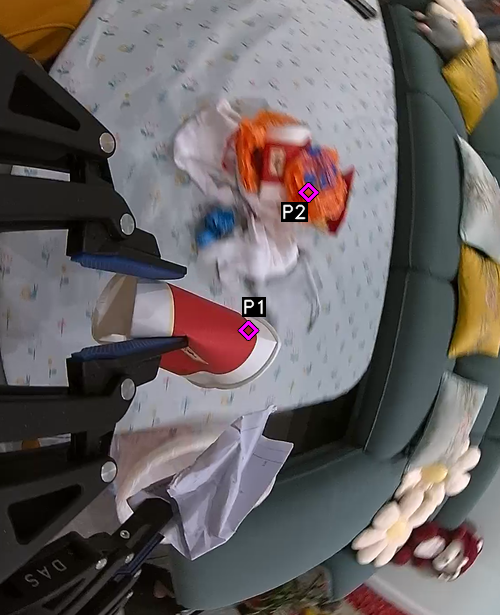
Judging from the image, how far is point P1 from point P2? about 7.5 inches
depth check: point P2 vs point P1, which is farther point P2
